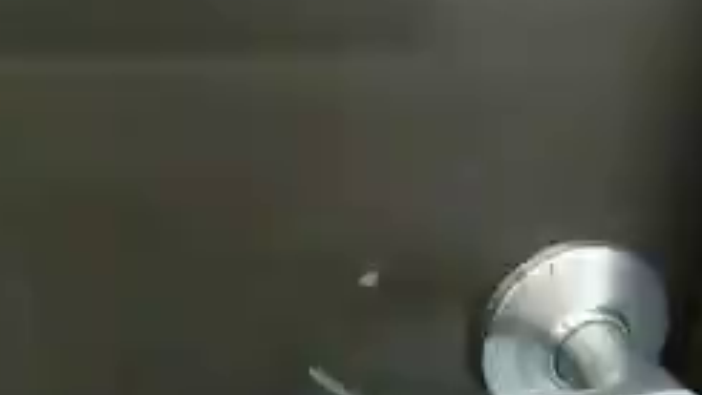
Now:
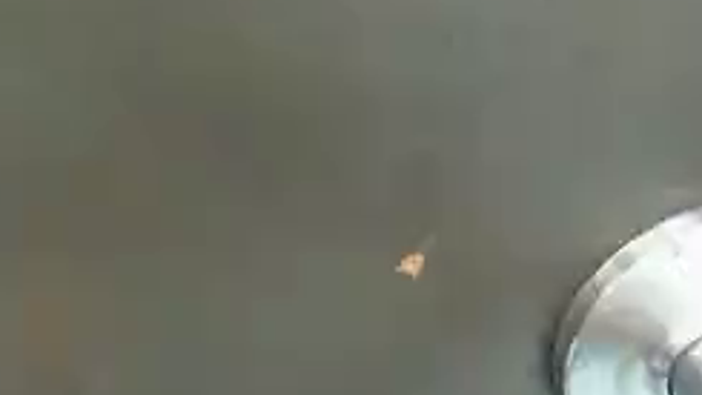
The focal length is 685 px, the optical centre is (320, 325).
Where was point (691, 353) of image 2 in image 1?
[569, 340]
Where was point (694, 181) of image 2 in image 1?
[559, 224]
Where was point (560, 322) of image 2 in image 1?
[476, 319]
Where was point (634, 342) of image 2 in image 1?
[528, 333]
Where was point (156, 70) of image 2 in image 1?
[201, 150]
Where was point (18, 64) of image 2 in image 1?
[118, 146]
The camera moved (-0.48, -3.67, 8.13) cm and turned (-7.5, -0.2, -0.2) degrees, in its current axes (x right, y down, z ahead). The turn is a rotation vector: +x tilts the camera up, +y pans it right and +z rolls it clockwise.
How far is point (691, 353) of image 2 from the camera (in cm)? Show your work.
In image 1: (569, 340)
Lens distortion: small
Without the rotation = (569, 340) rotated by (7.5, 0.2, 0.2) degrees = (573, 251)
Parallax in x = 573 − 691 = -118 px
Pixels from centre = 573 − 320 = 253 px
Depth = (focal length × move right − pixels from centre × move ahead) / parallax = (685 × (-0.48) − 253 × 8.13) / (-118) = (-328.8 − 2056.89) / (-118) = -2385.69 / (-118) = 20.2 cm
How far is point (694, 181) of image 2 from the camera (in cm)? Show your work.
In image 1: (559, 224)
Lens distortion: small
Without the rotation = (559, 224) rotated by (7.5, 0.2, 0.2) degrees = (569, 131)
Parallax in x = 569 − 694 = -125 px
Pixels from centre = 569 − 320 = 249 px
Depth = (focal length × move right − pixels from centre × move ahead) / parallax = (685 × (-0.48) − 249 × 8.13) / (-125) = (-328.8 − 2024.37) / (-125) = -2353.17 / (-125) = 18.8 cm
